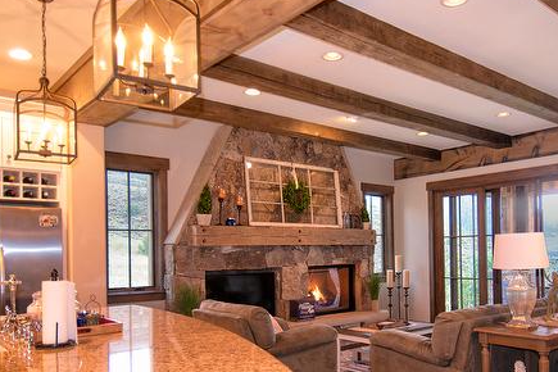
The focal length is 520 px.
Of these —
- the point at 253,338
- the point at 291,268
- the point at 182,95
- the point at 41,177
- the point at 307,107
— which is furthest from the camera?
the point at 291,268

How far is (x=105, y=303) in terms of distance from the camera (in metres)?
4.79

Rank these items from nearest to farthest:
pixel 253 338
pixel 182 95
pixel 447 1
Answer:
pixel 182 95 → pixel 447 1 → pixel 253 338

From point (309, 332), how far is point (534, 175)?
4.19 metres

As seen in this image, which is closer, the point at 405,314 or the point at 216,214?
the point at 216,214

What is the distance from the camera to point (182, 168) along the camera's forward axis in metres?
6.37

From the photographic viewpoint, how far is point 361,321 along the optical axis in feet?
22.4

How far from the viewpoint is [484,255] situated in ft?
23.8

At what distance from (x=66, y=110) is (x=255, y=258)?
12.3 ft

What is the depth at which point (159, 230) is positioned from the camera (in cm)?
610

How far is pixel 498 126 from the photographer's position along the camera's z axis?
6.60 metres

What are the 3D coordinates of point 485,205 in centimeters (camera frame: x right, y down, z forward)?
(303, 29, 735)

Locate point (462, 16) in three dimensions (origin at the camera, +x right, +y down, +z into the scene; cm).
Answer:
(127, -116, 358)

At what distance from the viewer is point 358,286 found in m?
7.63

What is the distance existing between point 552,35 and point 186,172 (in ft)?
13.7

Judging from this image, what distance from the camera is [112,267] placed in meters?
5.83

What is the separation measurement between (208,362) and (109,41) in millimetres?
1155

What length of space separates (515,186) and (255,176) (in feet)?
11.8

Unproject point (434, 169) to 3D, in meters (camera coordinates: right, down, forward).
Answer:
(2.46, -0.25, 8.04)

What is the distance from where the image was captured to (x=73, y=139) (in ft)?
11.2

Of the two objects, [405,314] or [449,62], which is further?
[405,314]

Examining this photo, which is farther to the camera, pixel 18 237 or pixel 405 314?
pixel 405 314

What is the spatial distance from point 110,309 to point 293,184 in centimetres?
378
